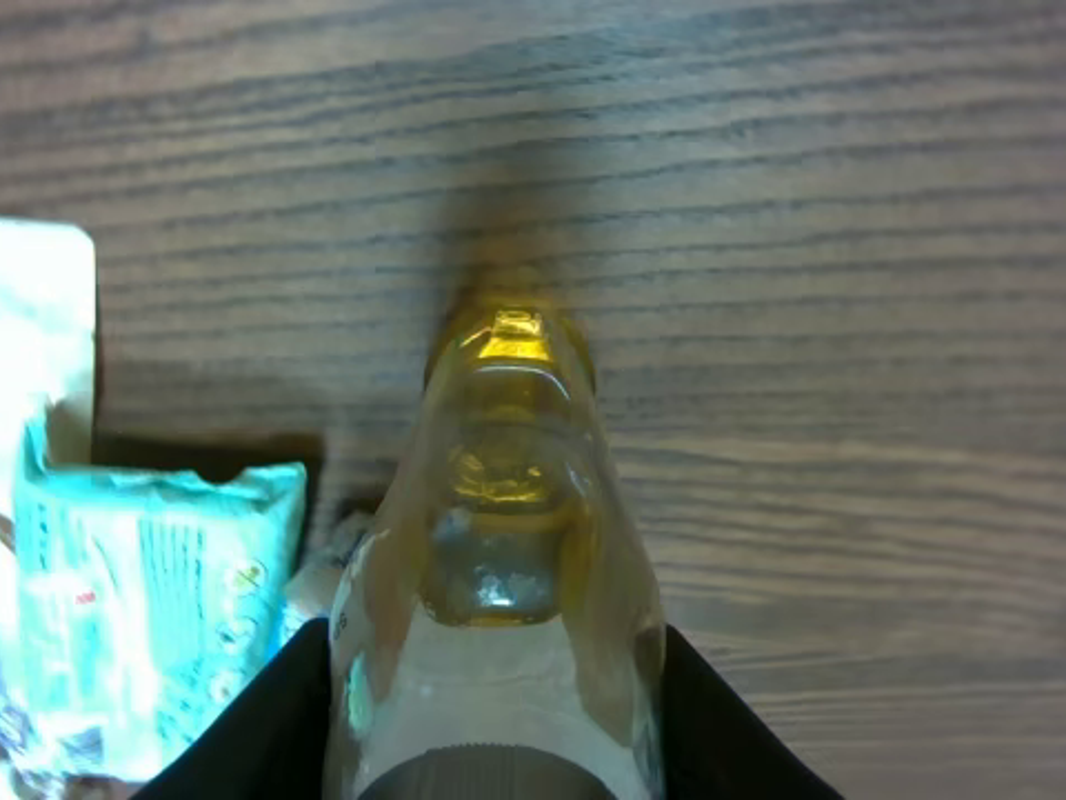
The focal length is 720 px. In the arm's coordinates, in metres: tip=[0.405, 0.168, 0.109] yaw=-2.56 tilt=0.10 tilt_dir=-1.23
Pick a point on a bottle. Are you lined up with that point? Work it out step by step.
Bottle: pixel (549, 721)
Spot straight below the gripper: (504, 388)
Offset right in the picture ≈ 0.005 m
Offset up in the picture ≈ 0.005 m, after correcting for the viewing angle (in raw pixels, the point is below the landing spot)
Picture right, in the arm's axes = (cos(yaw), sin(yaw)) = (cos(-2.56), sin(-2.56)) = (-0.836, -0.549)
Picture up, in the arm's axes = (-sin(yaw), cos(yaw)) = (0.549, -0.836)
Move = offset right × picture right + offset up × picture up = 0.005 × (-0.836, -0.549) + 0.005 × (0.549, -0.836) = (-0.001, -0.007) m
Goal = tip + move = (0.405, 0.168) + (-0.001, -0.007) = (0.404, 0.161) m
Distance to move = √((-0.001)² + (-0.007)²) = 0.007 m
Lined up (within 0.02 m)? 0.007 < 0.02, so yes
